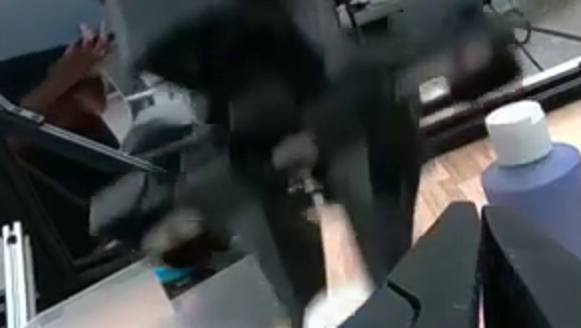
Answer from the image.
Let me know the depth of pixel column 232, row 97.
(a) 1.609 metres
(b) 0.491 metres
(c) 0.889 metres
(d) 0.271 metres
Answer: d
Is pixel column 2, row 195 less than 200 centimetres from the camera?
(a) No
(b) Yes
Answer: b
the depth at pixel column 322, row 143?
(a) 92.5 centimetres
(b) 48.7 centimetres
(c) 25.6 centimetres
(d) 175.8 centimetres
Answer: c
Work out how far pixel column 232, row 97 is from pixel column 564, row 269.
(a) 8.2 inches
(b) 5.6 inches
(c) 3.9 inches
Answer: a
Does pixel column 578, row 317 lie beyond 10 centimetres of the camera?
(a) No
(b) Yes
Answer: a
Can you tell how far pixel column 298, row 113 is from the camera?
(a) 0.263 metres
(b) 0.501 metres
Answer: a
